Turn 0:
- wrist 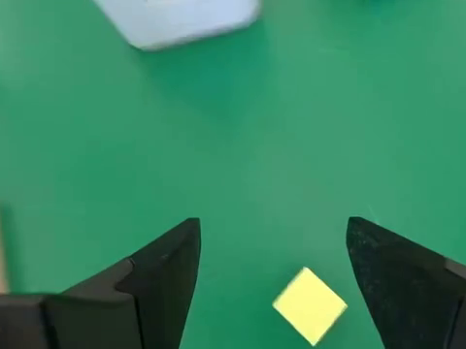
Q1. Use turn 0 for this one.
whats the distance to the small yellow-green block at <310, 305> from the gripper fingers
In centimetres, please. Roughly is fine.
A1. About 9 centimetres.

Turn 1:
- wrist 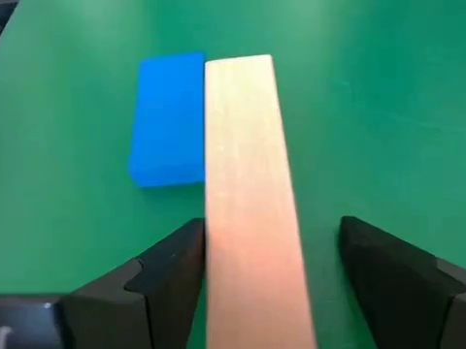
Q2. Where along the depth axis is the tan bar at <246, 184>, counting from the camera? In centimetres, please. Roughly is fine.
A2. The tan bar at <246, 184> sits about 10 centimetres away.

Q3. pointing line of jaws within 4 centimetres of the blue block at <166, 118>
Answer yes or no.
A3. No

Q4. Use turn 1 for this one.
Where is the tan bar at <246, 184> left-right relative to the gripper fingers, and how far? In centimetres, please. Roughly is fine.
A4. 1 centimetre left.

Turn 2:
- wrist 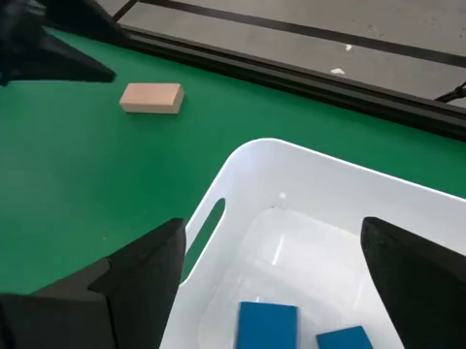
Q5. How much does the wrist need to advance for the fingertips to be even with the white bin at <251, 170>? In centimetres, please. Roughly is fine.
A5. Approximately 9 centimetres.

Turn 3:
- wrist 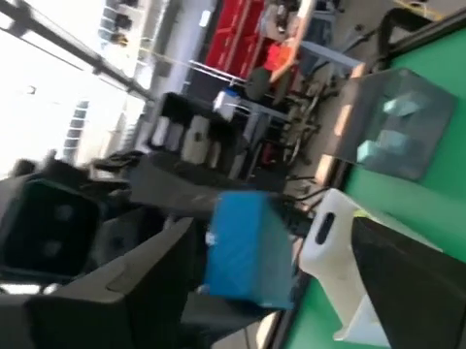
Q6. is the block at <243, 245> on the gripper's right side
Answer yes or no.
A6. No

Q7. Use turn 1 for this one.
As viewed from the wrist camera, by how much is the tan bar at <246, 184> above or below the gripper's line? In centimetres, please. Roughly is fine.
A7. 2 centimetres up in the wrist view.

